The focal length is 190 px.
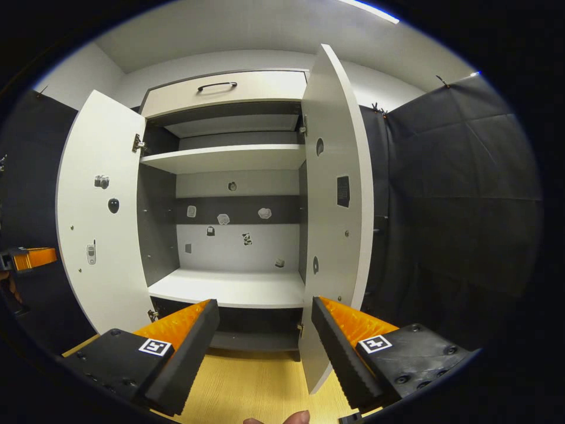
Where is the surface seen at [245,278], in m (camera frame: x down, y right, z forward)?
(0.257, -0.122, 0.597)

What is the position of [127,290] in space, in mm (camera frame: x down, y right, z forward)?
(217, -372, 303)

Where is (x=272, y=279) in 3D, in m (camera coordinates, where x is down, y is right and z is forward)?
(0.260, -0.031, 0.603)

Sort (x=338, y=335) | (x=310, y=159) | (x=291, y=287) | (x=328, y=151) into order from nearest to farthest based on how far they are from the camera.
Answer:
(x=338, y=335) → (x=328, y=151) → (x=310, y=159) → (x=291, y=287)

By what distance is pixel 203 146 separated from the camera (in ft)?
2.08

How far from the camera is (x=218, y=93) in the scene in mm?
380

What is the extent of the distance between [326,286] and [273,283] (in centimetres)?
34.2

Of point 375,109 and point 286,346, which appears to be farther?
point 375,109

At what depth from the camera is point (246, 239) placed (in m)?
0.68

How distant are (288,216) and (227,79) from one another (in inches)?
22.16

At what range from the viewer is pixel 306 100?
1.159 ft

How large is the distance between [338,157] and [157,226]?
56.5cm

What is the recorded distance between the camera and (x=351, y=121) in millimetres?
170

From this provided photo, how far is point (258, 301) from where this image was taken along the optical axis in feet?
1.43

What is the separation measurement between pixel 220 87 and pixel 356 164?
44.9cm

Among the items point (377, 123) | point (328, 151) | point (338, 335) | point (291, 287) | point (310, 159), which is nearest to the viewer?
point (338, 335)

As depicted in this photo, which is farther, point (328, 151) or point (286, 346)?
point (286, 346)

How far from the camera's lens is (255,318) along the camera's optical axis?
546 millimetres

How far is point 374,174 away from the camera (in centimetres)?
94.3

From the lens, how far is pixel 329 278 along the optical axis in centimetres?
25.9

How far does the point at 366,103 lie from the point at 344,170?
46.78 inches

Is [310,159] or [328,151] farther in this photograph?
[310,159]

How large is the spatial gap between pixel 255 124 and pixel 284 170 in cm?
22.1
